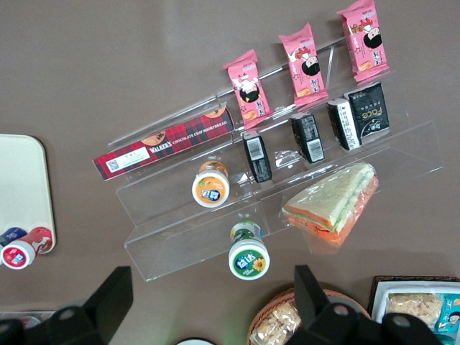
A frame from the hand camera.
[request] Given the green-lidded cup seen at 249,257 and the tray seen at 23,180, return the one closer to the camera. Tell me briefly.
[reply] the green-lidded cup
[request] Given the sandwich seen at 334,205 and point 427,230, return the one closer to the camera. Tell me briefly.
[reply] the sandwich seen at 334,205
[request] Given point 373,255 and point 413,86, return the one closer to the camera. Tell me briefly.
[reply] point 413,86
[request] Given point 110,303 and point 86,260, return the one closer to the camera. Tell me briefly.
[reply] point 110,303
[request] Given point 96,82 and point 166,292, return the one closer to the camera. Tell me briefly.
[reply] point 96,82
[request] Report the point-to-point distance between the tray seen at 23,180 and the green-lidded cup seen at 249,257. [millimetres] Tell me briefly.
[reply] Approximately 522 mm.
